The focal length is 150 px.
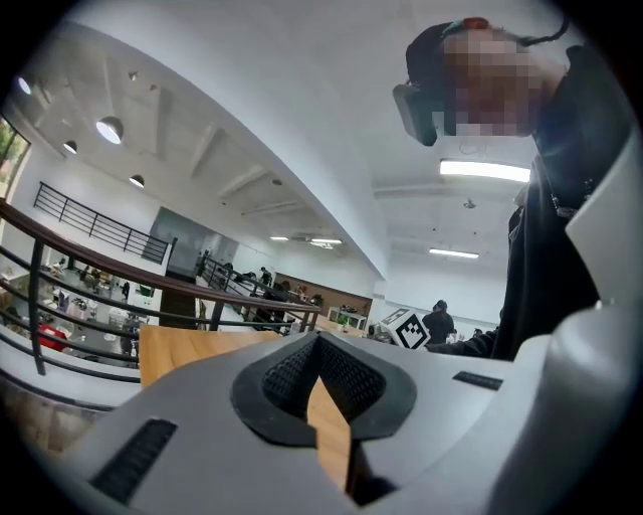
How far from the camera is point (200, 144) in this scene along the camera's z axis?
2.41 meters

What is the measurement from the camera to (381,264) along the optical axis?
3.63 meters

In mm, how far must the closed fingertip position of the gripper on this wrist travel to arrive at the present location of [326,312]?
5343

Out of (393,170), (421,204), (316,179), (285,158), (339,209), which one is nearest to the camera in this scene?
(285,158)

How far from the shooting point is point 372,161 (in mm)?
2098

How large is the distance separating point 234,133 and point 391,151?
80.05 inches

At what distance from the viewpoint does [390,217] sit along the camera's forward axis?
3.25m

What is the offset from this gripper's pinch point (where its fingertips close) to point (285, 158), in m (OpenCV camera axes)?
(-0.287, -0.882, 0.977)

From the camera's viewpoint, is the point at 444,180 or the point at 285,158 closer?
the point at 285,158

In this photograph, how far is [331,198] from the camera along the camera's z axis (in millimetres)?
1653

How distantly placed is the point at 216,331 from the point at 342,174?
81.67 inches

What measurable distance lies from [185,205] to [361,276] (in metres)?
6.25

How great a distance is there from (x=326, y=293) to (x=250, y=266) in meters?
3.20

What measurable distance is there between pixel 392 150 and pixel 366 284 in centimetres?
381.1

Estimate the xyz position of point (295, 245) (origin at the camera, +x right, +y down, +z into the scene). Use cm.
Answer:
(-105.5, -63.5, 651.6)

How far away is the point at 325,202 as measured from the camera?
155.2 cm

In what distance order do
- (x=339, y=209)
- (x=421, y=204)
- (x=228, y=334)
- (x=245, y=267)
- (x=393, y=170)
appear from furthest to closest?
(x=245, y=267) → (x=421, y=204) → (x=393, y=170) → (x=339, y=209) → (x=228, y=334)

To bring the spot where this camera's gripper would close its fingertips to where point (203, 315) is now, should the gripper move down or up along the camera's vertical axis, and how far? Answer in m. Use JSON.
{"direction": "down", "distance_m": 1.425}

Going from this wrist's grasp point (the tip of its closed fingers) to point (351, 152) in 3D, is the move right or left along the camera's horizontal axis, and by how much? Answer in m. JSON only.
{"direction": "right", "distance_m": 0.430}

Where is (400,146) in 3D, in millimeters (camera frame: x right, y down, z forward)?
(1108, -1585, 1683)

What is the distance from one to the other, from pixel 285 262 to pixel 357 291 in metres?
3.30

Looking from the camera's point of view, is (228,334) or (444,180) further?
(444,180)

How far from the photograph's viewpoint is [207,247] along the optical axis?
15.967ft

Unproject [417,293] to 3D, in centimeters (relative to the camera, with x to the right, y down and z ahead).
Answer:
(275.4, 92.5, 386.3)

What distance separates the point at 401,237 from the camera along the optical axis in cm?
378.8

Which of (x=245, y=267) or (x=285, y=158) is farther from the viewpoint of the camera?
(x=245, y=267)

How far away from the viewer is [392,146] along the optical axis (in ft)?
5.69
